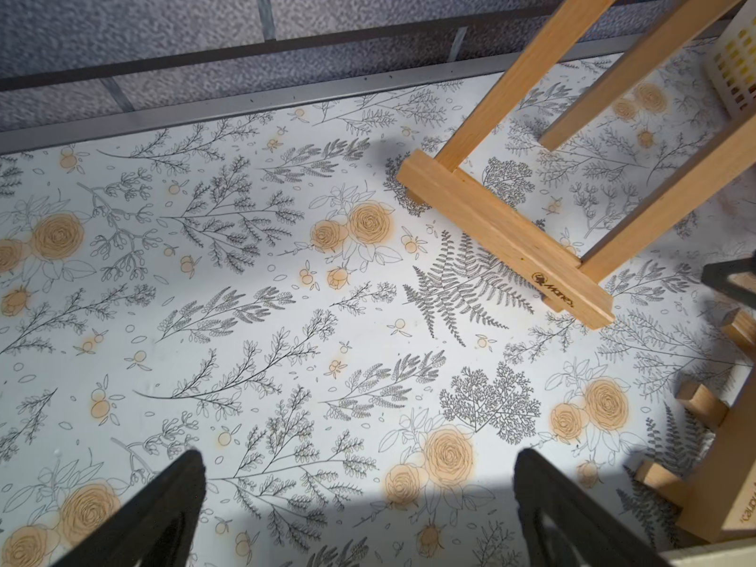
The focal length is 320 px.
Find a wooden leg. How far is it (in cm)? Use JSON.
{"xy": [702, 182], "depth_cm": 18.5}
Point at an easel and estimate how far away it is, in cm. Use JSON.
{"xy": [566, 276], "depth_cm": 24.1}
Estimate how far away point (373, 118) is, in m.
0.321
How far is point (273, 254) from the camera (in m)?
0.278
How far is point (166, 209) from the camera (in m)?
0.279
